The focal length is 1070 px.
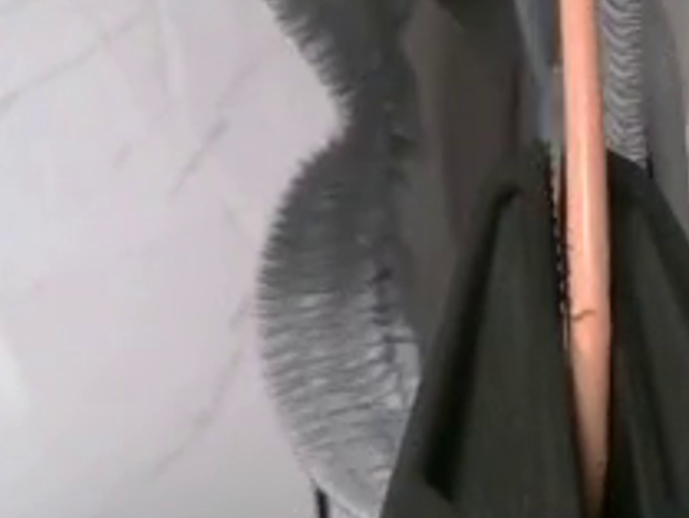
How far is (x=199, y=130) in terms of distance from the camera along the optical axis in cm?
195.7

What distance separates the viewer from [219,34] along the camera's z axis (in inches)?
85.42

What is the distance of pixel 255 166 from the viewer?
6.158 feet

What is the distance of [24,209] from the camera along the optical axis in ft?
5.958

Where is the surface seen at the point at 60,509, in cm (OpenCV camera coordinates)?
(-35.0, 31.1, 140.8)

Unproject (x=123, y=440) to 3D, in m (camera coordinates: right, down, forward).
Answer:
(-0.288, 0.238, 1.482)

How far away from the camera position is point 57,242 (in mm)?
1755

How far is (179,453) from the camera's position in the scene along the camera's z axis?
4.787 ft

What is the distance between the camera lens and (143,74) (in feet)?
6.815

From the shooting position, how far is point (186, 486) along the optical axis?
1424 millimetres

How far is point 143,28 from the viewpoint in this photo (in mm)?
2191
